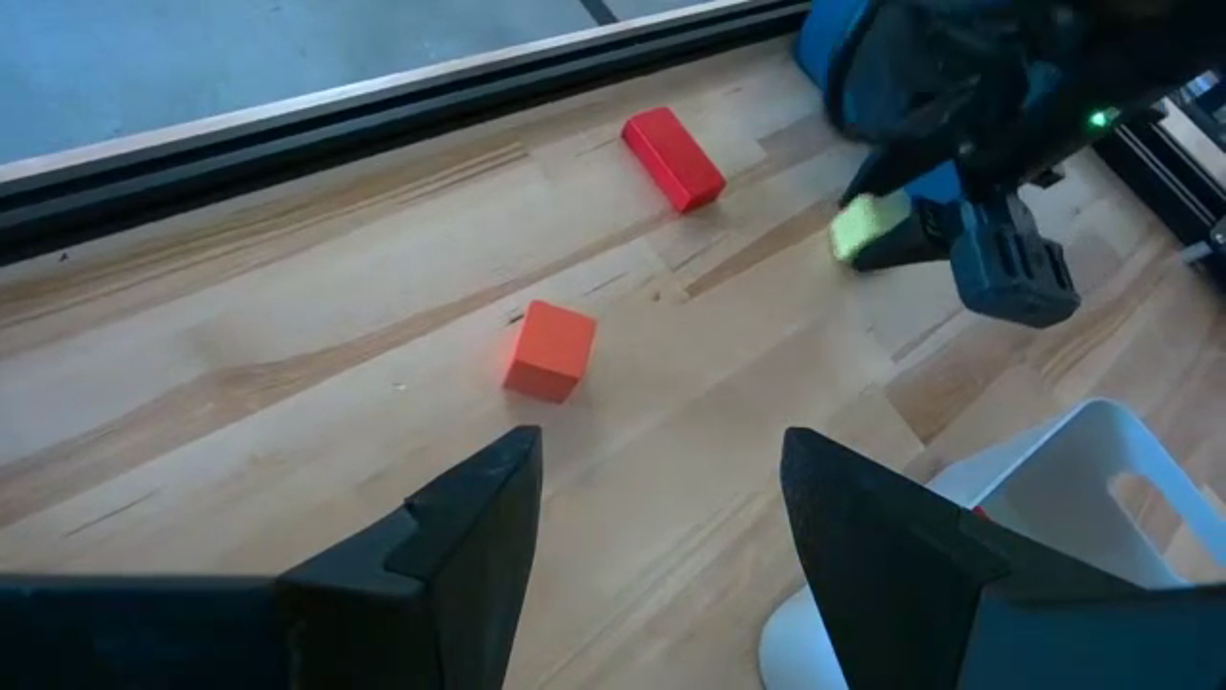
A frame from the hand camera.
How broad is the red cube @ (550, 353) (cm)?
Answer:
3.1 cm
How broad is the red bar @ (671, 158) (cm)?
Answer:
3.2 cm
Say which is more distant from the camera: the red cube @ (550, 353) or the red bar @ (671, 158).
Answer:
the red bar
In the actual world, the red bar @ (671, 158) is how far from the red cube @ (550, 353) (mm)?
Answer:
154 mm
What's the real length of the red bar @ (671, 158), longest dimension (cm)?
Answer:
6.5 cm
